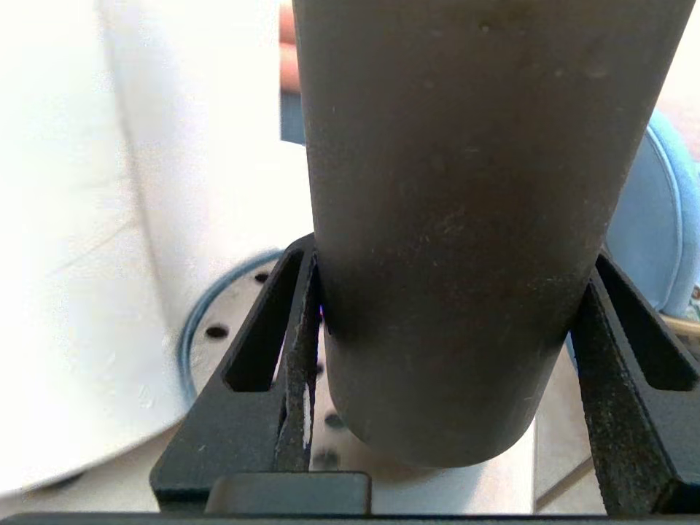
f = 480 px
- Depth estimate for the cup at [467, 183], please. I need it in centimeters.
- About 6.9 cm.
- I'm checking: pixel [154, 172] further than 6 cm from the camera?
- yep
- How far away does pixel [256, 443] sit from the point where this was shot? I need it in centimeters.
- About 7.3 cm from the camera.
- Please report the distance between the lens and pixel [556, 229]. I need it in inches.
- 2.9 in or so.
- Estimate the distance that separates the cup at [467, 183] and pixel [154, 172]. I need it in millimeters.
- Approximately 95 mm.
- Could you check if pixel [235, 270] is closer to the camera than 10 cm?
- nope
